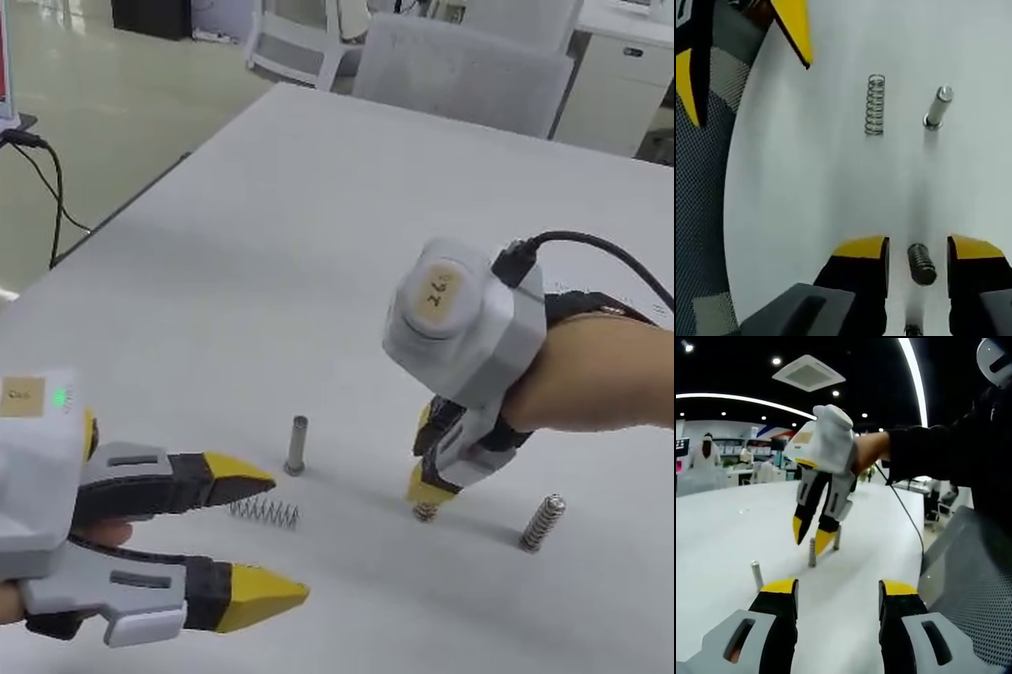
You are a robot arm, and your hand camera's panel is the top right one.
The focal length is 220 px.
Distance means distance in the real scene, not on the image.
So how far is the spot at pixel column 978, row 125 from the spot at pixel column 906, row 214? roughly 4.0 in
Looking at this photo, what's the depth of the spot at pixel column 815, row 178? roughly 7.5 in
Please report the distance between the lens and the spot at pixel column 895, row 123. roughly 7.1 in
